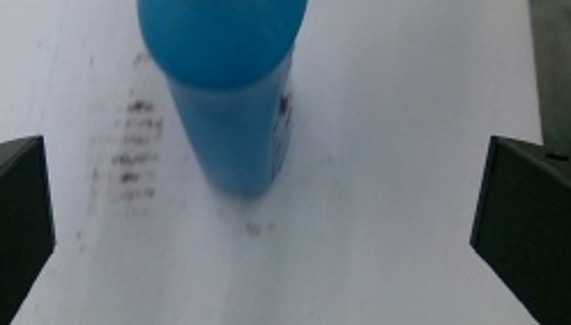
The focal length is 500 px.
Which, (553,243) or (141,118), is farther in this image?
(141,118)

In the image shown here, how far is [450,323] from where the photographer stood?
28.2cm

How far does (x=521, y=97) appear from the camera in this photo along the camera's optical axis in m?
0.32

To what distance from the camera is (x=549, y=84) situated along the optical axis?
44.2 centimetres

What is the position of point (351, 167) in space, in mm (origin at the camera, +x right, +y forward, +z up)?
(37, 302, -3)

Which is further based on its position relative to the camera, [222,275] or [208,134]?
[222,275]

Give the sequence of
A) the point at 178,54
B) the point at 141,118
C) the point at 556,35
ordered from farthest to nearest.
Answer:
1. the point at 556,35
2. the point at 141,118
3. the point at 178,54

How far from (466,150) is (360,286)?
10.2cm

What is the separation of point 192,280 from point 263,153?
97mm

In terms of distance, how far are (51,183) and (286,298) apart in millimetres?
156

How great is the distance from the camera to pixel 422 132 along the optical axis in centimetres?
31.0

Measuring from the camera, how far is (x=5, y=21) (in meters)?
0.32

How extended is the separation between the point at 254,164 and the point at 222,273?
7.9 centimetres

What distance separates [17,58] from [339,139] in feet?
0.71

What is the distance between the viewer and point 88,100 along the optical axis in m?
0.30

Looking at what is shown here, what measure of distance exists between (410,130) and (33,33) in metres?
0.25

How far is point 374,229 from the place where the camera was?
293mm

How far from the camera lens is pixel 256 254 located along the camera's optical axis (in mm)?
286

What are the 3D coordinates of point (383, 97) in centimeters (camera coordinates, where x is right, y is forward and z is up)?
(5.8, 31.5, 4.0)

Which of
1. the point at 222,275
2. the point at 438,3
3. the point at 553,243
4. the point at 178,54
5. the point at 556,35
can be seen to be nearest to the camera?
the point at 553,243

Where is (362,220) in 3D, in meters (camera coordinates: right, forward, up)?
(0.043, 0.295, -0.033)

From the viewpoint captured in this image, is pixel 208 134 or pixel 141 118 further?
pixel 141 118

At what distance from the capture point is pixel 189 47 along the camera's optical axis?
14.0 centimetres
